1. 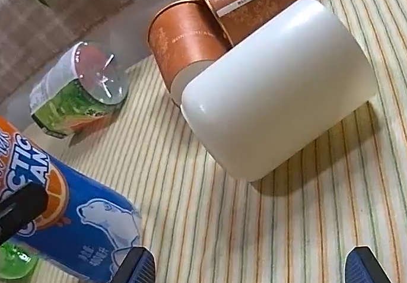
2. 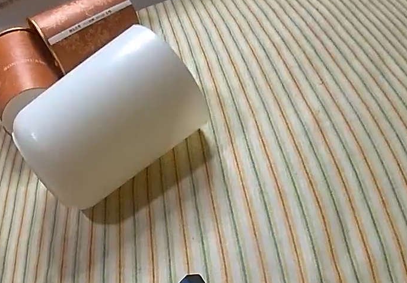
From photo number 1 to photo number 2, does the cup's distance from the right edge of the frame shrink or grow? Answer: Grow
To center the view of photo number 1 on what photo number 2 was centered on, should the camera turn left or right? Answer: Right
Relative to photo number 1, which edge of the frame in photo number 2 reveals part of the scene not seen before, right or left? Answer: Right
